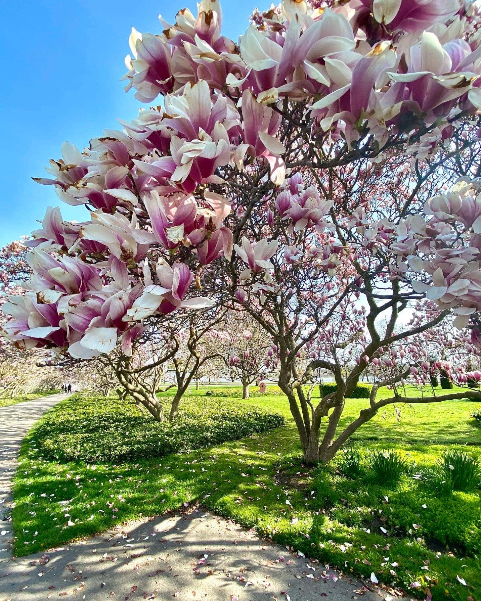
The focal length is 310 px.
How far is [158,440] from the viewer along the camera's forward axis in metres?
7.39

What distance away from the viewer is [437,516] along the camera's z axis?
12.5 ft

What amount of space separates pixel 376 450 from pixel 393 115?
6.60 m

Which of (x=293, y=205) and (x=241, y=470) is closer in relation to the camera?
(x=293, y=205)

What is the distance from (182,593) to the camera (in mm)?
2847

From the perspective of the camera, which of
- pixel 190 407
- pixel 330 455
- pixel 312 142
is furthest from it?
pixel 190 407

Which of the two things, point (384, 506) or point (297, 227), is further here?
point (384, 506)

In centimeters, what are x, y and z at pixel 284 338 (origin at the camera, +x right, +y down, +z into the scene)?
(59, 51, 412)

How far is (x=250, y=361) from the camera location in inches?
207

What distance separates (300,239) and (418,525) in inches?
153

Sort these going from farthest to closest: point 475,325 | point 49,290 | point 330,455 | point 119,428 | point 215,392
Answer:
point 215,392 > point 119,428 > point 330,455 > point 475,325 > point 49,290

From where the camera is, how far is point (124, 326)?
2.45 feet

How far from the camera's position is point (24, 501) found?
15.8ft

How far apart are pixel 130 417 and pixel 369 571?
9116 millimetres

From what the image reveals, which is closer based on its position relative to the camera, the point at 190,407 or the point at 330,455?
the point at 330,455

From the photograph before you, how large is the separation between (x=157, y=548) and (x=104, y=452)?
151 inches

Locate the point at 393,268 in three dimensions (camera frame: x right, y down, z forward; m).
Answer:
(1.10, -0.23, 2.23)

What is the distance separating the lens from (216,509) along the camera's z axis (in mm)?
4441

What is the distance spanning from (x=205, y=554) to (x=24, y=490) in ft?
12.3

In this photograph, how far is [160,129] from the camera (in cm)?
86

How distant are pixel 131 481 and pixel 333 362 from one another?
4238mm

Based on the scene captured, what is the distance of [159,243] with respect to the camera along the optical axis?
0.82 metres

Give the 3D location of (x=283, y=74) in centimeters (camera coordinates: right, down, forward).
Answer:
(11, -56, 77)
